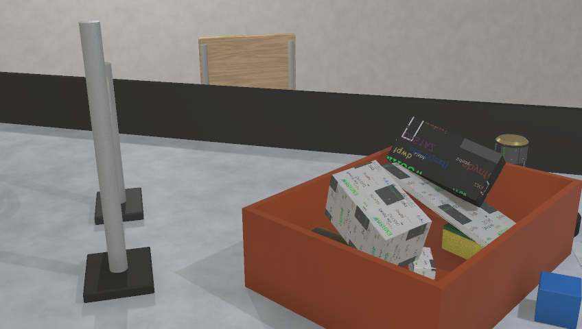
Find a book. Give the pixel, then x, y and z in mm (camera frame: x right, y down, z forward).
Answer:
[453,206], at (238, 62, 909)

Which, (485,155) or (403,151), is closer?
(485,155)

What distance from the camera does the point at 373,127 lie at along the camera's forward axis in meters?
1.424

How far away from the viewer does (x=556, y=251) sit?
891 millimetres

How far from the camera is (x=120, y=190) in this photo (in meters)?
1.096

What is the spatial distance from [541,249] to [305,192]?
13.11 inches

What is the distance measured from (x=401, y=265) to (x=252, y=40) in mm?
2015

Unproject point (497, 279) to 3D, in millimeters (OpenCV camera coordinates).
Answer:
(248, 138, 742)

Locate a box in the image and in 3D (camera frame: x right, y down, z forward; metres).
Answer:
(377,214), at (0.105, 0.061, 0.753)

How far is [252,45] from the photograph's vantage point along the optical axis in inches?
105.29

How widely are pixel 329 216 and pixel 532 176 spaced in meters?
0.338

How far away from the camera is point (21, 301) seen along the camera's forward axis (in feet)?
2.736

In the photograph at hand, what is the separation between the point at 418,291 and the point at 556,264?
0.356 meters

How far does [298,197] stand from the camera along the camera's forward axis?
2.925 feet

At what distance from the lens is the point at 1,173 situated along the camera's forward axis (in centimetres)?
129.6

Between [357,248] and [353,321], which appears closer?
[353,321]

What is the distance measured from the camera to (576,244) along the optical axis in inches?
38.29

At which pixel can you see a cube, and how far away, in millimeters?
(559, 300), 758 millimeters

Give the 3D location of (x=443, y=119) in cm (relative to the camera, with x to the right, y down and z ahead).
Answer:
(33.8, -9.9, 136.9)

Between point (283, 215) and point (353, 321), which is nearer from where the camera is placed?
point (353, 321)
